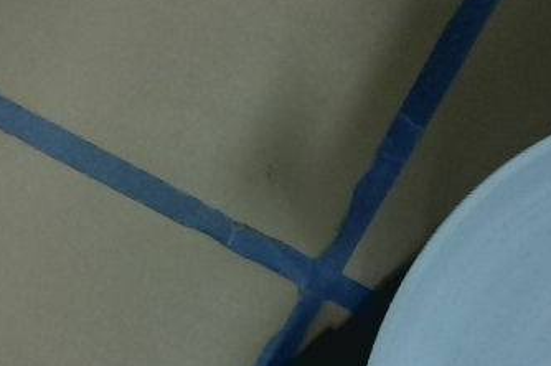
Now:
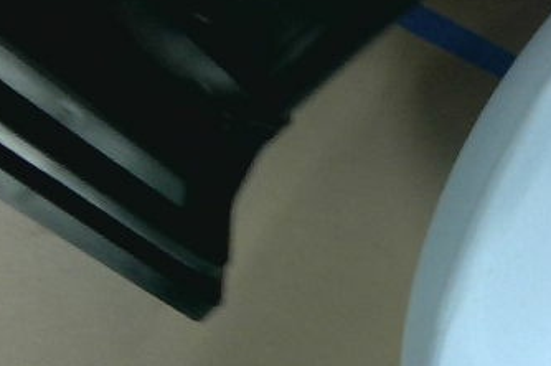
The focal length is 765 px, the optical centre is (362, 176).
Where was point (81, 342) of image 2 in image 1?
out of view
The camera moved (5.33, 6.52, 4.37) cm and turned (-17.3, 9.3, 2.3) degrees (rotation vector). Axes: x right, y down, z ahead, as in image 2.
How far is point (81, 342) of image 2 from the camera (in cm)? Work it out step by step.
Match in image 1: out of view, so can't triangulate
Depth ~ 29.9 cm
